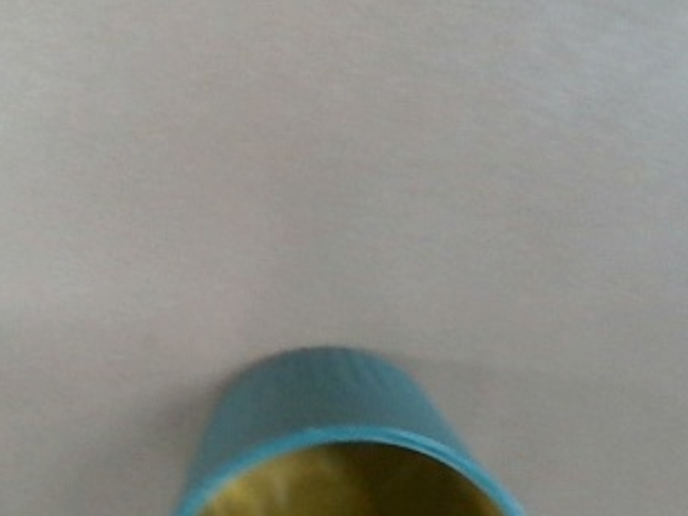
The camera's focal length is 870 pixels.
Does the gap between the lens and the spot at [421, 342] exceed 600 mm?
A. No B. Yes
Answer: A
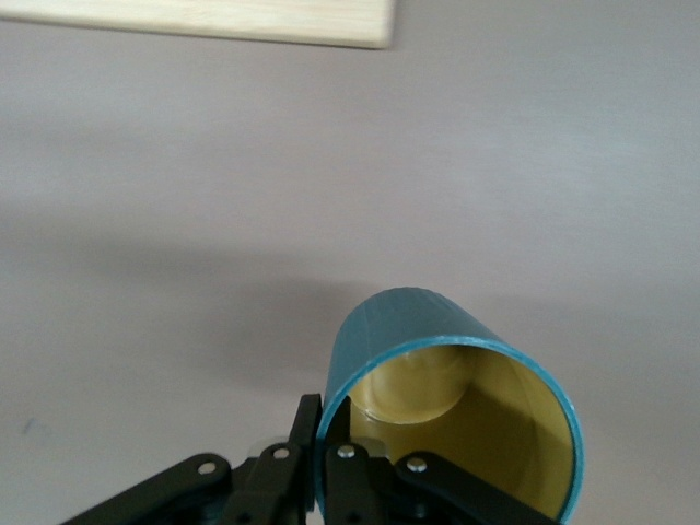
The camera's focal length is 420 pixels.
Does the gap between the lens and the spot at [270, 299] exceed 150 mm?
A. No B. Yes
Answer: B
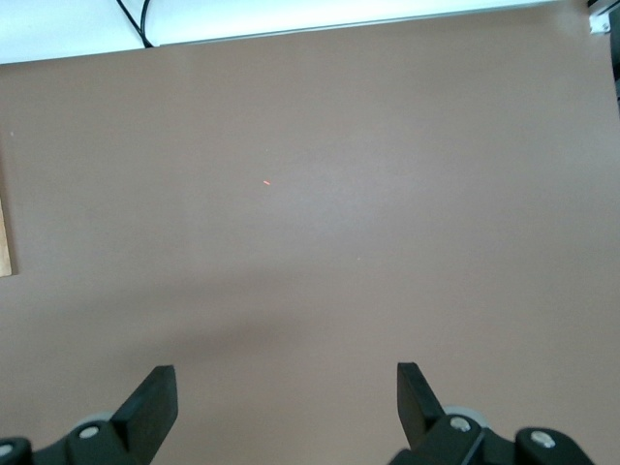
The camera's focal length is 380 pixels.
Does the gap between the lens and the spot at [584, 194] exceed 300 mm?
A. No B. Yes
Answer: B
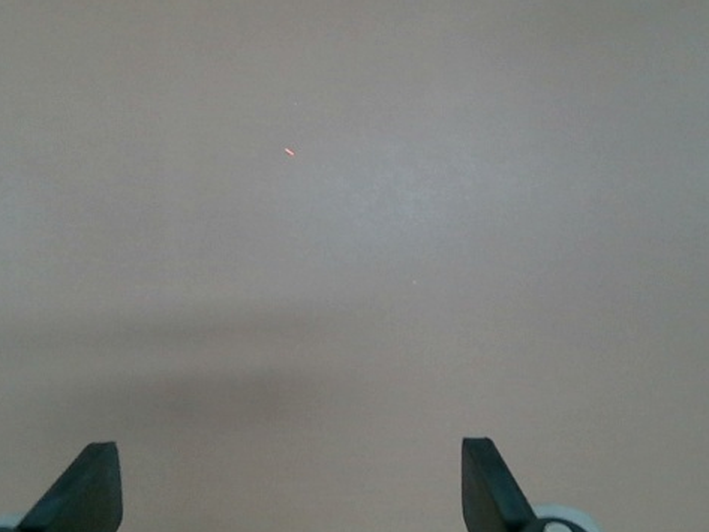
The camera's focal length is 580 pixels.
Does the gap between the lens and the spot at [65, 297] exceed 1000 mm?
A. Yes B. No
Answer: B
